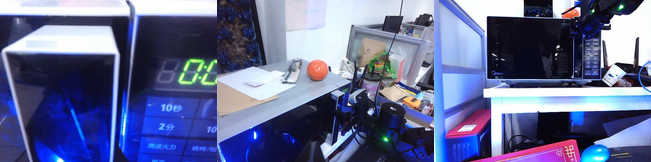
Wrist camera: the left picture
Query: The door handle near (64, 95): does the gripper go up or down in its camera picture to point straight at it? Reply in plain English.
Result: Direction: up.
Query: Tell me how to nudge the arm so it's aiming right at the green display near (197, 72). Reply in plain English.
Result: Shift it 6.1 cm to the right and 3.3 cm up.
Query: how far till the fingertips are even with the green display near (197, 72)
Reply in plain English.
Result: 1.6 cm or so.
